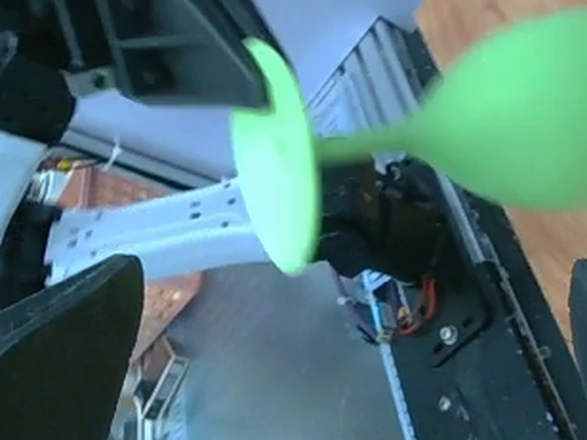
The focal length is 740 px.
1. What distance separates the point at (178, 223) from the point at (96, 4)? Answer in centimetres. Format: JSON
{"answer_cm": 27}
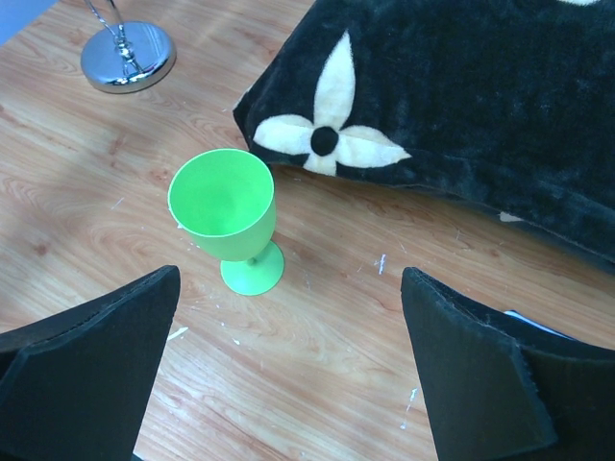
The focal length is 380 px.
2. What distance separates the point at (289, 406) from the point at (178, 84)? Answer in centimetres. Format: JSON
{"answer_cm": 49}
